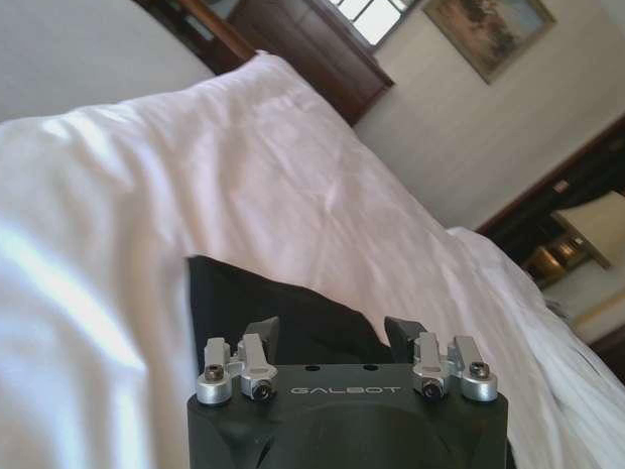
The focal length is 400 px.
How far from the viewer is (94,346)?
0.721ft

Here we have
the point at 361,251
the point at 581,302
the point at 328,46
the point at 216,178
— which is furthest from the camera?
the point at 328,46

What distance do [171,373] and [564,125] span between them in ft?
12.849

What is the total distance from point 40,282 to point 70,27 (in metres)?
0.863

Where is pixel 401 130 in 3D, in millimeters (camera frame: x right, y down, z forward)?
(771, -899, 3446)

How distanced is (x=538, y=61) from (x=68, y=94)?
11.477ft

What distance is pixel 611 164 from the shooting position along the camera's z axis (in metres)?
3.220

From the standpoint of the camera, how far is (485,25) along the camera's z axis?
3061 millimetres

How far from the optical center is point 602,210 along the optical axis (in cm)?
222.2

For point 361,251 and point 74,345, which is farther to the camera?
point 361,251

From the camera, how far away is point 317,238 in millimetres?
516

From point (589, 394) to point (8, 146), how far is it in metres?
1.192

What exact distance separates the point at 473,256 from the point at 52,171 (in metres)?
1.514

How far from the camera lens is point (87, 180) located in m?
0.296

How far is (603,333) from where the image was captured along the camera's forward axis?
6.913 ft

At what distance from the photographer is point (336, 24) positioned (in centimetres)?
273.4

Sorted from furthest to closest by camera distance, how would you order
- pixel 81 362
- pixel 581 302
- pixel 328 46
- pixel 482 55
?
pixel 482 55 > pixel 328 46 > pixel 581 302 > pixel 81 362

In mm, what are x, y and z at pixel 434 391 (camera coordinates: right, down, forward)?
(39, 50, 124)

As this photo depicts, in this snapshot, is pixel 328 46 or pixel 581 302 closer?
pixel 581 302

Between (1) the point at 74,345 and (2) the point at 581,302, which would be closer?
(1) the point at 74,345

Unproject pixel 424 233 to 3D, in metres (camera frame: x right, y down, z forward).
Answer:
(0.322, -0.003, 1.140)

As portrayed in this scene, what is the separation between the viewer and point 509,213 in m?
3.565

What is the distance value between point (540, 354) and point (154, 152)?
3.705 feet
